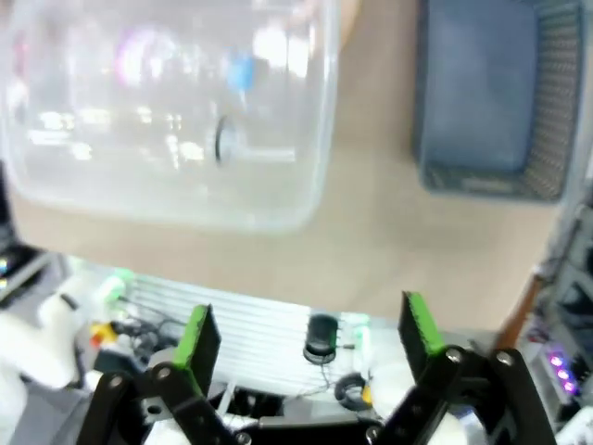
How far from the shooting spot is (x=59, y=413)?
7.431ft

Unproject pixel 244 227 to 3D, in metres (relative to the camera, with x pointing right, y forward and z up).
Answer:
(-0.091, 0.573, 0.003)

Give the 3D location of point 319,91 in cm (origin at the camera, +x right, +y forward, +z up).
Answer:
(3.2, 45.7, 19.9)

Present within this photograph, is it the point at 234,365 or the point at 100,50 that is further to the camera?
the point at 234,365

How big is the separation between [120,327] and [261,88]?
0.845 m

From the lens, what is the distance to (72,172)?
57.2cm

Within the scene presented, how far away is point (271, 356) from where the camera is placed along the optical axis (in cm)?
90.1

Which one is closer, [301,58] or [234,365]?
[301,58]

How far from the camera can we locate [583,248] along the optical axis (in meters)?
1.210

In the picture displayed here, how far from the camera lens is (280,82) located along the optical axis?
1.504 ft

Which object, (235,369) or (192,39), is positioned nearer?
(192,39)

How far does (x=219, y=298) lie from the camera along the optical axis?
0.838 metres

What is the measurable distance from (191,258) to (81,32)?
1.583ft

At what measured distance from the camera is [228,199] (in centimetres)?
55.5

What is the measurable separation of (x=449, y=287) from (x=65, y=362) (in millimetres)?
816

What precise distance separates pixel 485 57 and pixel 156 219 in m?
0.621

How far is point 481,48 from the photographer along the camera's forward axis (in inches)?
15.42
